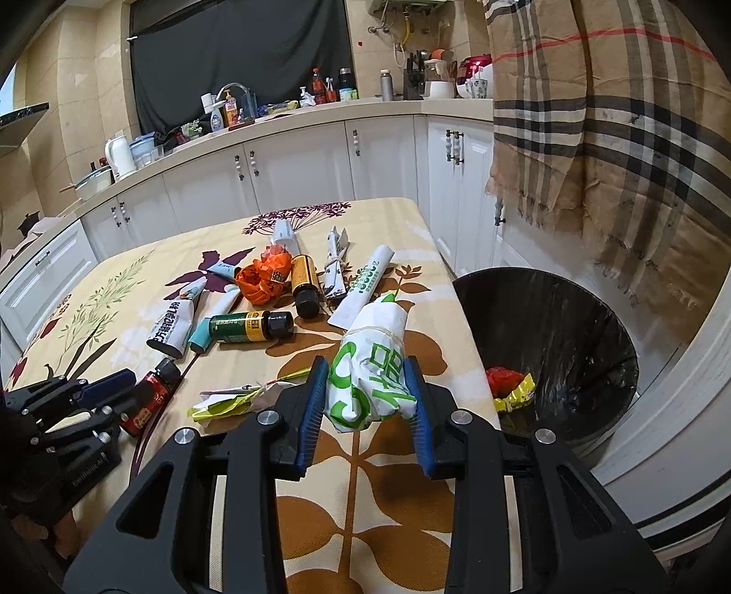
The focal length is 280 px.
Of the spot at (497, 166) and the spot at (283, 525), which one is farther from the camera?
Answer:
I think the spot at (497, 166).
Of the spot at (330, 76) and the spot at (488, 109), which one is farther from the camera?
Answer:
I think the spot at (330, 76).
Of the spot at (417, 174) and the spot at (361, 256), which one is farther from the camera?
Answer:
I think the spot at (417, 174).
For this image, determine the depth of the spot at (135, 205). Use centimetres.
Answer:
Somewhere near 101.1 centimeters.
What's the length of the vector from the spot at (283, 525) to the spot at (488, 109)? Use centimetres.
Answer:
It's about 81.4 centimeters.
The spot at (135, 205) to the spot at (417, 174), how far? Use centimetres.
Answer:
It comes to 141.2 centimeters.
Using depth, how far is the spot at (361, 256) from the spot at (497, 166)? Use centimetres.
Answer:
48.6 centimeters or so.
